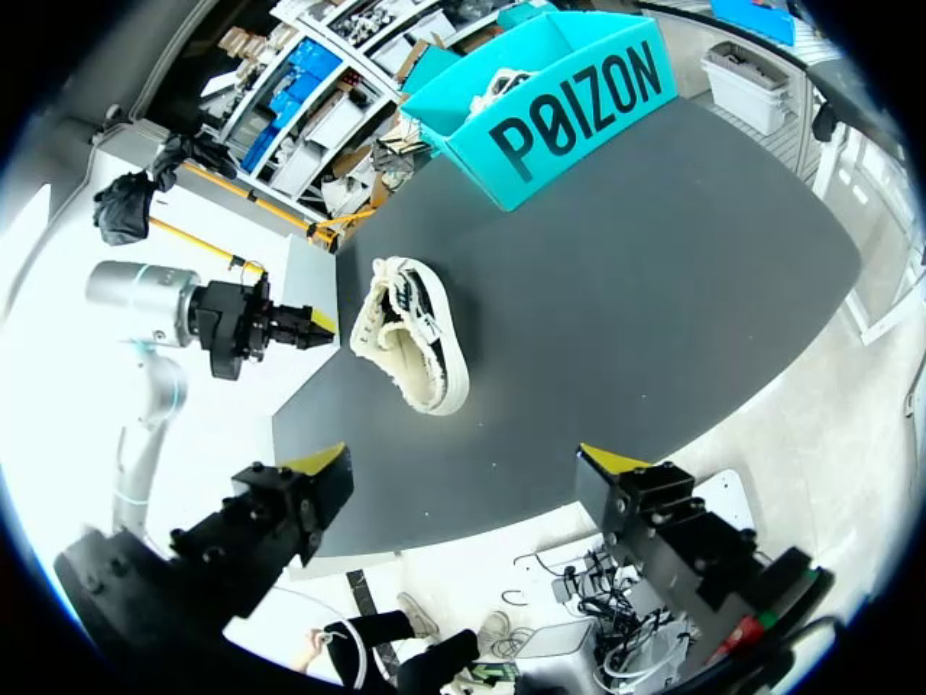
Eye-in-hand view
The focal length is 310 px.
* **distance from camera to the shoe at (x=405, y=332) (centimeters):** 37.9
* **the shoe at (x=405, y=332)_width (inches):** 5.2
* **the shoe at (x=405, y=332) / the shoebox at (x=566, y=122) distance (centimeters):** 35.5
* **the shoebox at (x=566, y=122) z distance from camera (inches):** 12.1
